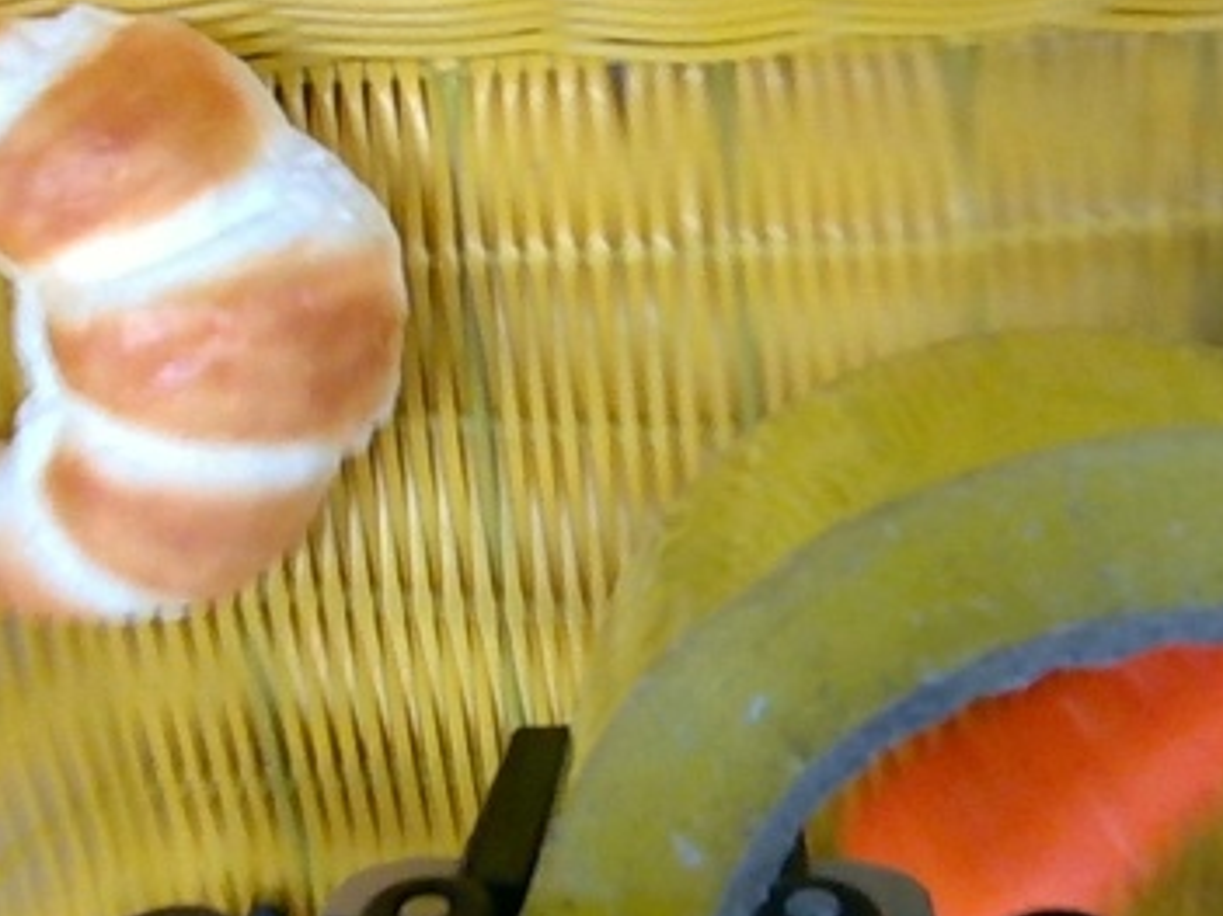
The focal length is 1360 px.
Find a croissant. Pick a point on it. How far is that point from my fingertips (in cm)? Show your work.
Where the fingertips would meet: at (647, 859), depth ≈ 16.4 cm
Croissant: at (207, 273), depth ≈ 19.3 cm
Forward = object depth - fingertip depth = 19.3 - 16.4 = 2.9 cm
Right of the fingertips ≈ -6.5 cm
Down from the fingertips ≈ -7.3 cm
Straight-line distance = sqrt(forward^2 + right^2 + down^2) = sqrt(2.9^2 + (-6.5)^2 + (-7.3)^2) = 10.2 cm
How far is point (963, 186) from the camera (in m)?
0.237
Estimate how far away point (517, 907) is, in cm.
12.4
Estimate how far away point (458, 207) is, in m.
0.238
